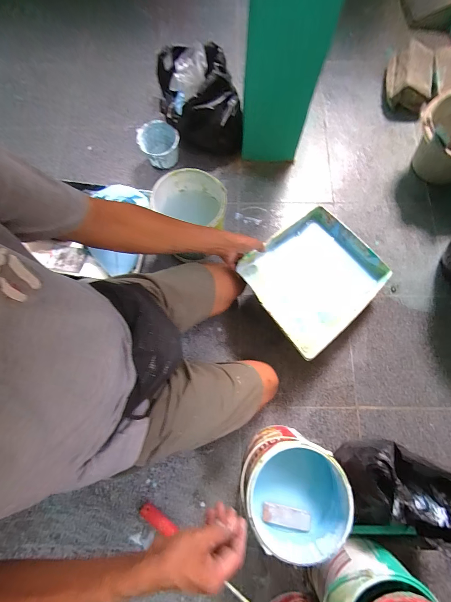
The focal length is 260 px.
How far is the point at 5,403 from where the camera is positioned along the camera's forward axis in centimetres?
22.8

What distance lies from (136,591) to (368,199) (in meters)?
1.024

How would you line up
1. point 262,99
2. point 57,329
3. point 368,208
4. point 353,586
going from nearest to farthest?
point 57,329, point 353,586, point 368,208, point 262,99

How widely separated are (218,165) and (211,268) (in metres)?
0.468

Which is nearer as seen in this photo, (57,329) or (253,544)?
(57,329)

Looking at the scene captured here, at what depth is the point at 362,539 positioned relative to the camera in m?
0.530

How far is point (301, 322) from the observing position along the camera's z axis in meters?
0.624

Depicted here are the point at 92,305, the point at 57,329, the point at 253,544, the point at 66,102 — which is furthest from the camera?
the point at 66,102

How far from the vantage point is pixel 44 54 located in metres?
1.136

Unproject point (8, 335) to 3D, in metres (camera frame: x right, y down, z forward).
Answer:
(-0.198, 0.031, 0.235)

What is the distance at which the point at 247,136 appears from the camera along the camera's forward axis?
1330mm

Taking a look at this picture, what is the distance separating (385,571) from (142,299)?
63.0 cm

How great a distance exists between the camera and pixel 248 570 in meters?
0.595

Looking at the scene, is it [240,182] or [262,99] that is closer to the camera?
[240,182]

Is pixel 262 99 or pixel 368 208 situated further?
pixel 262 99

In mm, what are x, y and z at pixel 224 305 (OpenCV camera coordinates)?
(-1, 12, 645)

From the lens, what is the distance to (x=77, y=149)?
923mm

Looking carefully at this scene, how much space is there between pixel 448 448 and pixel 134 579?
75.9cm

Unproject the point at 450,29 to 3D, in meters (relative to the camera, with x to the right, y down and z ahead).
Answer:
(0.902, -1.090, 1.038)

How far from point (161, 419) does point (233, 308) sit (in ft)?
1.223

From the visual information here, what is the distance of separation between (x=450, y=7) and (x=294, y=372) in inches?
59.41

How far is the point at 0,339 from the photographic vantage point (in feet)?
0.751

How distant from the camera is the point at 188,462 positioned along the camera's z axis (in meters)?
0.645
